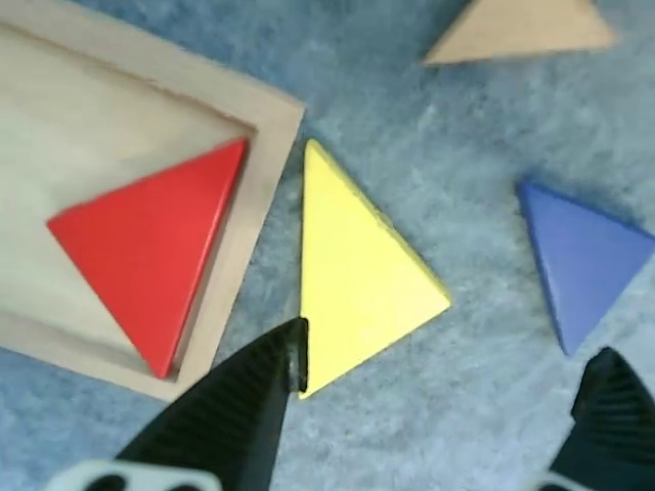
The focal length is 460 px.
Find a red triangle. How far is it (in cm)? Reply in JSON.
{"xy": [154, 247], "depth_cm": 14.4}
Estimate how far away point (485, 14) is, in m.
0.11
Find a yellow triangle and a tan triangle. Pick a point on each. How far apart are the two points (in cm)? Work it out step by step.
Yellow triangle: at (353, 271), depth ≈ 14.8 cm
Tan triangle: at (517, 26), depth ≈ 11.3 cm
Gap in the image plane ≈ 7.3 cm
Depth gap = 14.8 - 11.3 = 3.5 cm
Distance = √(gap in the image plane² + depth gap²) = √(7.3² + 3.5²) = 8.1 cm
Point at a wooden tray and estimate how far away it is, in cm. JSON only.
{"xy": [260, 193], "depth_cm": 13.8}
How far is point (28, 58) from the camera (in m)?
0.13
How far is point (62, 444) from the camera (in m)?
0.20
